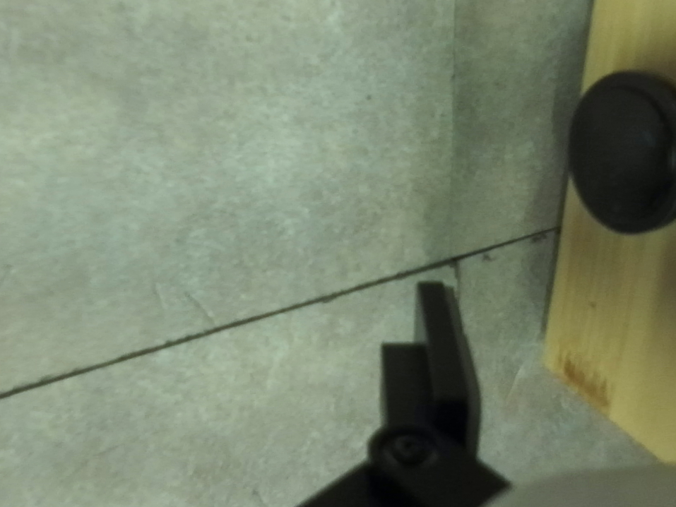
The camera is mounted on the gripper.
[INFO] direct distance the round black knob at (633, 154)–pixel (329, 240): 3 inches
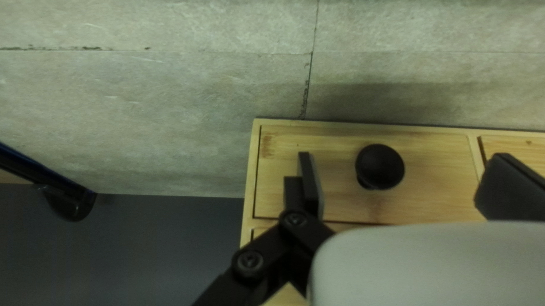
[INFO] direct distance the round black knob at (379, 166)–pixel (270, 181): 3 inches
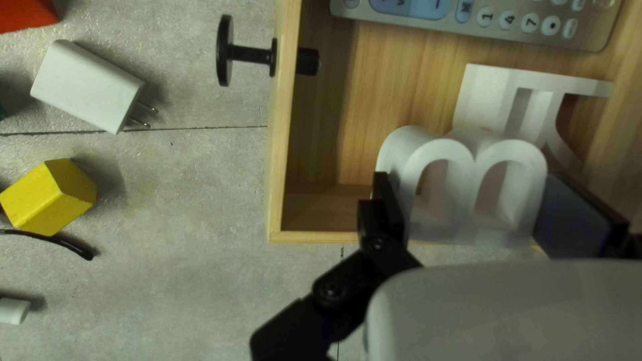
[INFO] direct distance pixel (115, 82)–the grey remote control at (481, 19): 9 inches
